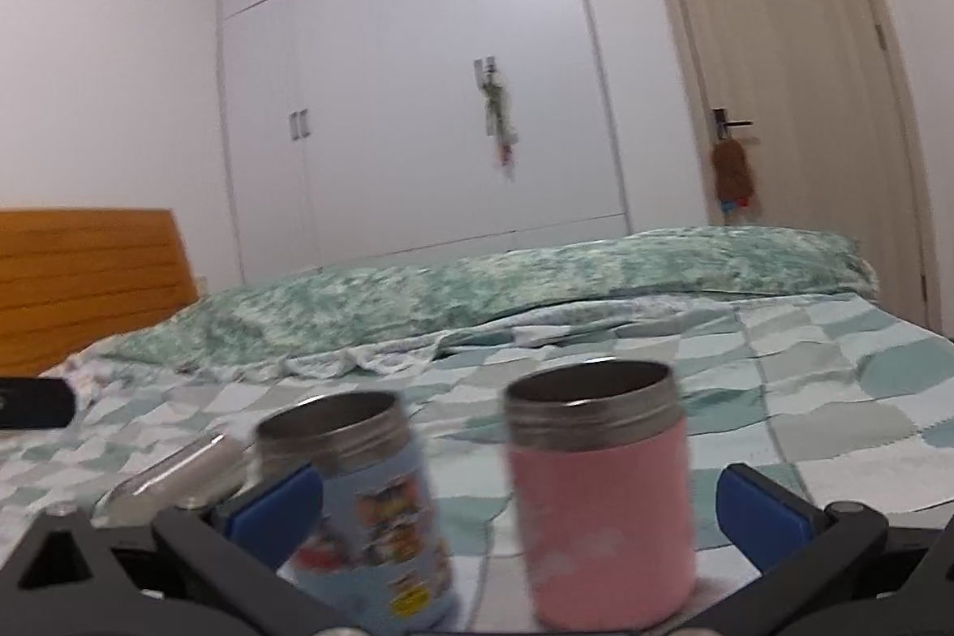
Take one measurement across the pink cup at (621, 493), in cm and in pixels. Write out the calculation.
True size ≈ 7.2 cm
Opposite edges: (515, 503), (690, 487)
Size in pixels = √((690 - 515)² + (503 - 487)²) = 176 px
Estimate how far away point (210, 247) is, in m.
2.367
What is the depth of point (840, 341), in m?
0.608
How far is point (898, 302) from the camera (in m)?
2.013
